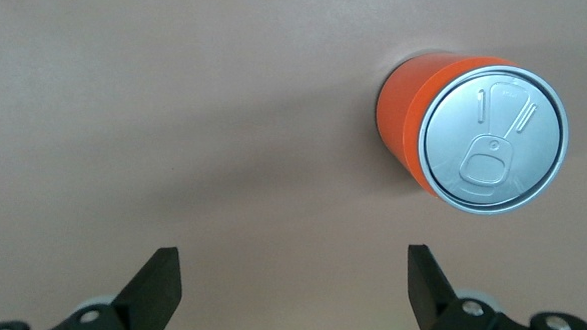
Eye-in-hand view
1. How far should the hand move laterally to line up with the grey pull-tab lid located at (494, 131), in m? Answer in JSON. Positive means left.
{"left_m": -0.202}
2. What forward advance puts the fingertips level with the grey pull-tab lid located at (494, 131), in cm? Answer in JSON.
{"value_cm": 25.5}
